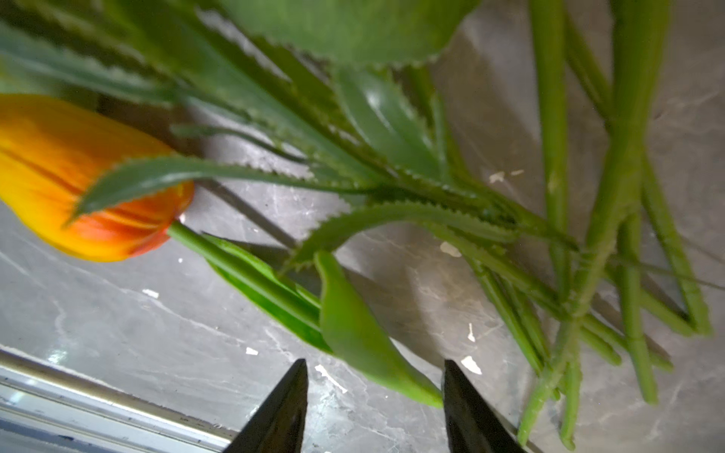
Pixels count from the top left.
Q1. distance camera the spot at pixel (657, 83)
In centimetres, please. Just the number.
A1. 7.1

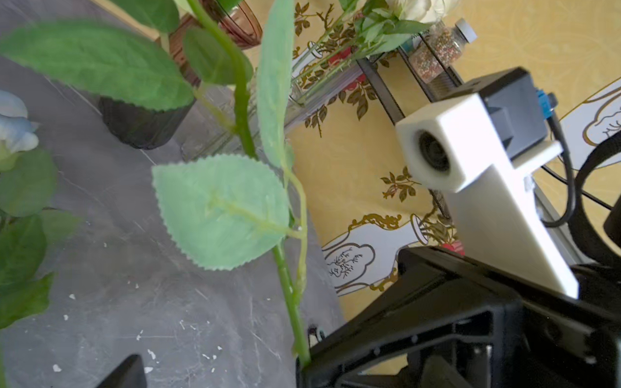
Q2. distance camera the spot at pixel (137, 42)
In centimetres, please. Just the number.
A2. 9.5

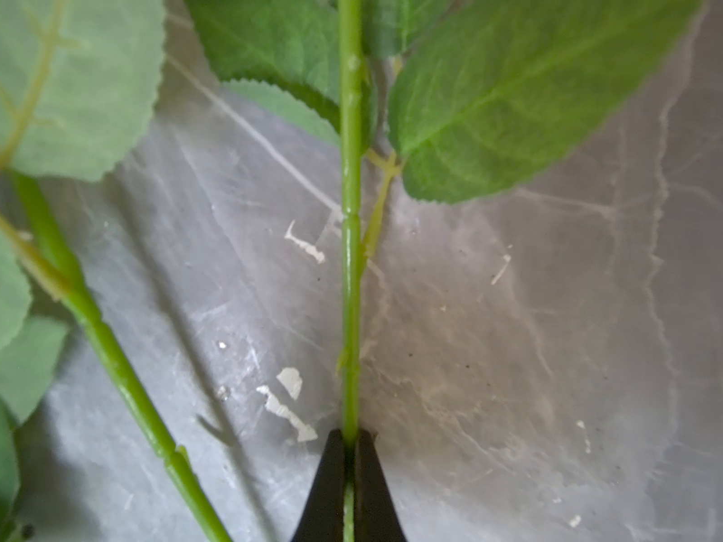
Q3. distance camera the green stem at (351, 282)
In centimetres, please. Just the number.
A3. 8.0

